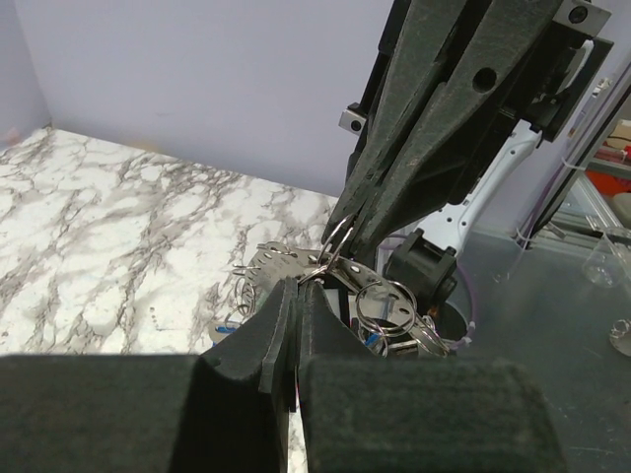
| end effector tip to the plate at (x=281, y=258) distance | 2.0 cm |
